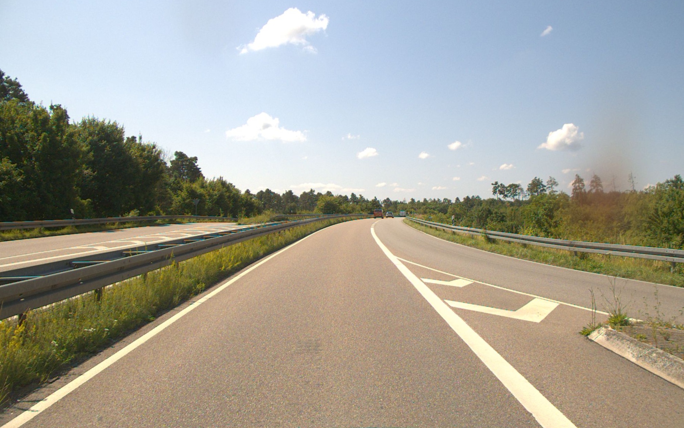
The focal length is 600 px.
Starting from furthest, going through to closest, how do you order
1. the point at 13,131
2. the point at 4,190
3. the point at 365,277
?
the point at 13,131 > the point at 4,190 > the point at 365,277

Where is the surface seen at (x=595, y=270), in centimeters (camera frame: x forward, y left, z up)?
(1711, -733, -155)

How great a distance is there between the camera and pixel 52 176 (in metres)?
37.8

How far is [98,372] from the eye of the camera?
5.47m

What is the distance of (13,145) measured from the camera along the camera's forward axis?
36.2m

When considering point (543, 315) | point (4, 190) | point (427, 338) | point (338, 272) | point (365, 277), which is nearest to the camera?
point (427, 338)

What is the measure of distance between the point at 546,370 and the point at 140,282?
6.61 m

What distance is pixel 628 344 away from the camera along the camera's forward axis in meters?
6.55

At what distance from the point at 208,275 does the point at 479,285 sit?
5671mm

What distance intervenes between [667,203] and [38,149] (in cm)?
4209

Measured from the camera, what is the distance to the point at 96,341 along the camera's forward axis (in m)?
6.66

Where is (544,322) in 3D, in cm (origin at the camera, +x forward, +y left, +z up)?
(821, -279, -143)

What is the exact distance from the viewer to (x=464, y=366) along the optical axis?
19.4 feet

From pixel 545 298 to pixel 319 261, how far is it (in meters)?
8.51

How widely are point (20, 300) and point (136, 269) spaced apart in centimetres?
314

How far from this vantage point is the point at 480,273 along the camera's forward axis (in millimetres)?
14787

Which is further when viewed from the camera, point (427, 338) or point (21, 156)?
point (21, 156)

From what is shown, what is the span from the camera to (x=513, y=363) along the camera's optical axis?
600 centimetres

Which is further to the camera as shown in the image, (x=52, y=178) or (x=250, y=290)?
(x=52, y=178)

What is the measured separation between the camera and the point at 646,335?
6693mm

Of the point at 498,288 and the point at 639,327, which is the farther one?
the point at 498,288

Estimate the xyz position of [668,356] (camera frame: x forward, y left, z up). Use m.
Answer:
(5.87, -3.23, -1.34)

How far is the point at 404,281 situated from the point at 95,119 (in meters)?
45.4
